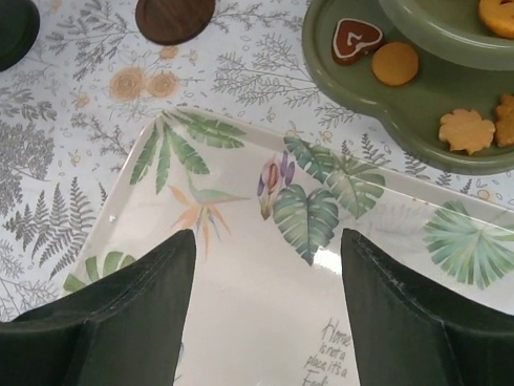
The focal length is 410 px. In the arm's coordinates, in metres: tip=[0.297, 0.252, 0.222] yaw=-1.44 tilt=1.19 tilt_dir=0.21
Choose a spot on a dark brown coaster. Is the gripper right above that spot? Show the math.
Dark brown coaster: pixel (176, 7)
Spot straight below the gripper: (317, 284)
Error right in the picture ~ -0.140 m
Error up in the picture ~ 0.291 m
Picture right, in the arm's axes = (cos(yaw), sin(yaw)) = (cos(-1.44), sin(-1.44)) = (0.130, -0.991)
Picture up, in the arm's axes = (-sin(yaw), cos(yaw)) = (0.991, 0.130)
Move = error right * picture right + error up * picture up = -0.140 * (0.130, -0.991) + 0.291 * (0.991, 0.130) = (0.270, 0.177) m
Goal = tip + move = (0.297, 0.252) + (0.270, 0.177) = (0.567, 0.429) m
Distance to move = sqrt(0.270**2 + 0.177**2) = 0.323 m
Lined up (within 0.02 m)? 0.323 >= 0.02, so no
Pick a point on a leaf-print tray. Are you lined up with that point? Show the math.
Leaf-print tray: pixel (266, 199)
Spot straight below the gripper: (317, 284)
Error right in the picture ~ -0.042 m
Error up in the picture ~ 0.074 m
Picture right, in the arm's axes = (cos(yaw), sin(yaw)) = (cos(-1.44), sin(-1.44)) = (0.130, -0.991)
Picture up, in the arm's axes = (-sin(yaw), cos(yaw)) = (0.991, 0.130)
Move = error right * picture right + error up * picture up = -0.042 * (0.130, -0.991) + 0.074 * (0.991, 0.130) = (0.068, 0.051) m
Goal = tip + move = (0.297, 0.252) + (0.068, 0.051) = (0.365, 0.303) m
Distance to move = sqrt(0.068**2 + 0.051**2) = 0.085 m
Lined up (within 0.02 m)? 0.085 >= 0.02, so no
